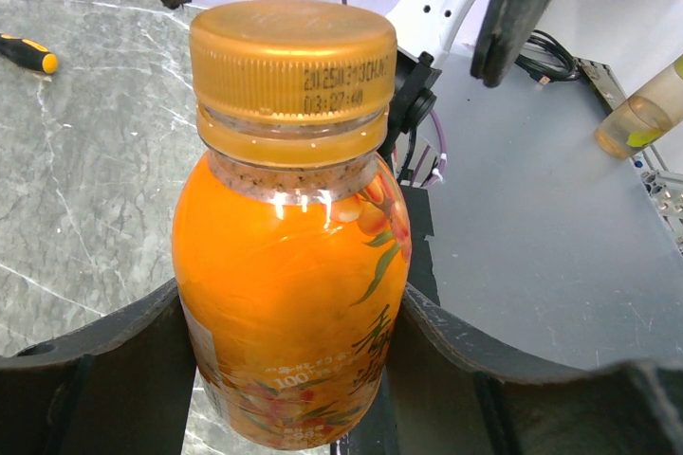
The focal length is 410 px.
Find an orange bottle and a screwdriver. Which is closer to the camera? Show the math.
Orange bottle: pixel (290, 284), depth ≈ 8.4 cm
Screwdriver: pixel (10, 46), depth ≈ 43.6 cm
Comparison: 8.4 < 43.6
Closer: orange bottle
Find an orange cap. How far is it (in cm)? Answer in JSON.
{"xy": [292, 57], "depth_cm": 6.4}
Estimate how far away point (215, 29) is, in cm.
7.0
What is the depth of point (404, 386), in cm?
10.6
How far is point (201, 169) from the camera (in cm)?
9.0
